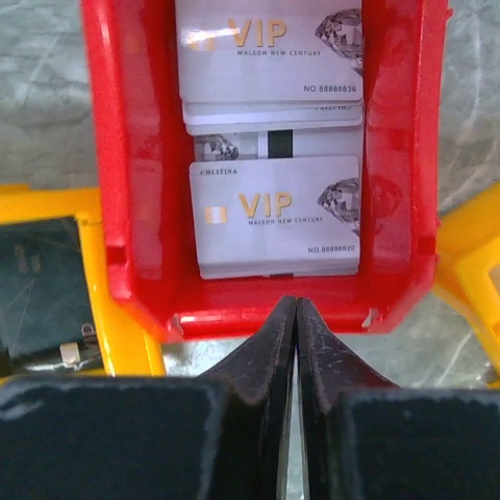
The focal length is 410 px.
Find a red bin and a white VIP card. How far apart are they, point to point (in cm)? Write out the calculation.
Red bin: pixel (144, 143), depth ~ 15.5 cm
White VIP card: pixel (259, 51), depth ~ 18.9 cm
Offset across the image ~ 6.6 cm
Depth offset = 18.9 - 15.5 = 3.4 cm
Total distance = sqrt(offset across the image**2 + depth offset**2) = sqrt(6.6**2 + 3.4**2) = 7.4 cm
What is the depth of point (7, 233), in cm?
20.5
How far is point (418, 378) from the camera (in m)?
0.254
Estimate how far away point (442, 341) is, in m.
0.249
